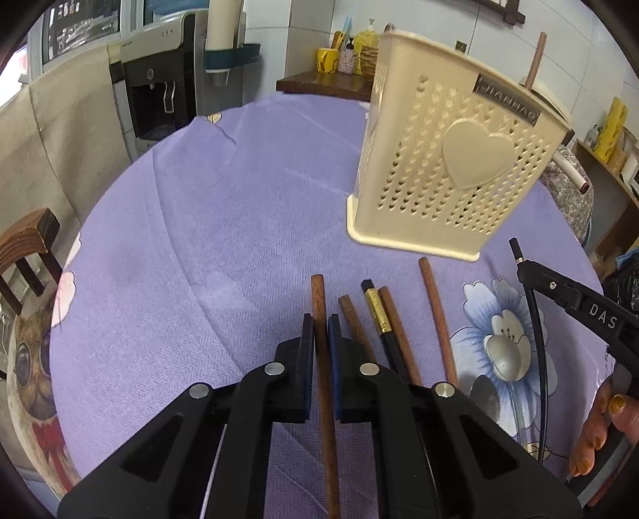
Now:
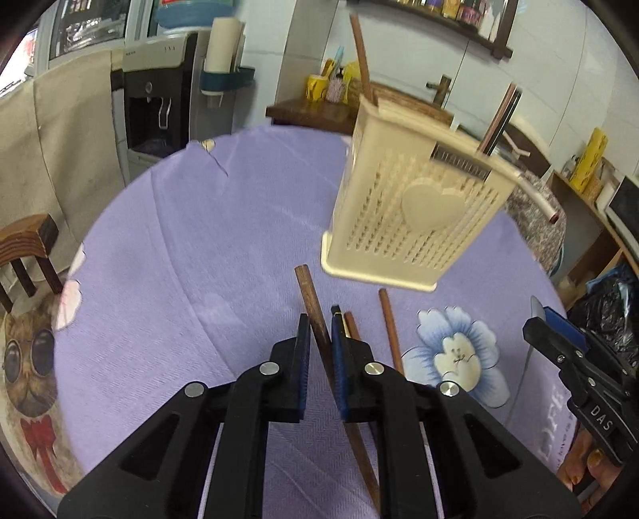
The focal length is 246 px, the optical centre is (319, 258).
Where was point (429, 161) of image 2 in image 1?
[472, 96]
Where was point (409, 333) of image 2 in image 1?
[456, 311]
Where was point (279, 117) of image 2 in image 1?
[291, 90]
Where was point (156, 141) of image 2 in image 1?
[164, 127]
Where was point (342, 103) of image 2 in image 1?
[356, 74]
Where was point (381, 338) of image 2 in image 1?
[425, 317]
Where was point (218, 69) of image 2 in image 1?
[221, 45]
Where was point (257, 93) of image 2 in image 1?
[265, 70]
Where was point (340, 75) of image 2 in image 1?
[350, 45]
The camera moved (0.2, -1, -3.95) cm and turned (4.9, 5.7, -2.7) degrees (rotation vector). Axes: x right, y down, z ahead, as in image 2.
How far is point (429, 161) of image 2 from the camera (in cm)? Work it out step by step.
Match in image 1: (472, 96)
Lens distortion: too large to triangulate
Depth by eye ~ 14.7 cm
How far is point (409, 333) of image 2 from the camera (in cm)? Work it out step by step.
Match in image 1: (456, 311)
Lens distortion: too large to triangulate
Depth by eye ~ 20.9 cm
